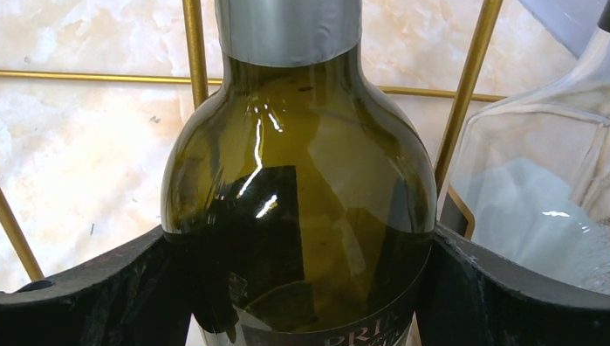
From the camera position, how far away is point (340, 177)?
3.21 inches

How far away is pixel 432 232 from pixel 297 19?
0.07m

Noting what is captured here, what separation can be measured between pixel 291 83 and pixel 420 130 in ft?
0.67

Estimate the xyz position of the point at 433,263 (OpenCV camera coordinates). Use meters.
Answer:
(0.037, 0.026, 0.109)

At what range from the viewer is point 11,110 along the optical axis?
26.2 cm

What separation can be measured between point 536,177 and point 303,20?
75mm

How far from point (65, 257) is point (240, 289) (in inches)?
8.48

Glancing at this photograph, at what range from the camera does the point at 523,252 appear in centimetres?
10.6

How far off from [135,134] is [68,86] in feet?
0.20

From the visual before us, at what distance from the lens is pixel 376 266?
9.1 centimetres

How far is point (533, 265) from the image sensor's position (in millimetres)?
104

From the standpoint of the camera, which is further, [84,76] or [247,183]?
[84,76]

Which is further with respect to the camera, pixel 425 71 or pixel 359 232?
pixel 425 71

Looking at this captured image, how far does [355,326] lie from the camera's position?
3.75 inches

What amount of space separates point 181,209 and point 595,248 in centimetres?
10.6

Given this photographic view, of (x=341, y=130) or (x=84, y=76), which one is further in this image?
(x=84, y=76)

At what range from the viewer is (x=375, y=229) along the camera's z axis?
0.285 ft

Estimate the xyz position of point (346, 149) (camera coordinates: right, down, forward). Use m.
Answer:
(0.009, -0.005, 0.082)

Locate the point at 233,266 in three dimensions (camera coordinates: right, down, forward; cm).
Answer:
(-1.6, 2.2, 8.8)

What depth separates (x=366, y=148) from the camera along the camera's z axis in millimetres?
83

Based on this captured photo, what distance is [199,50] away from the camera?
4.42 inches
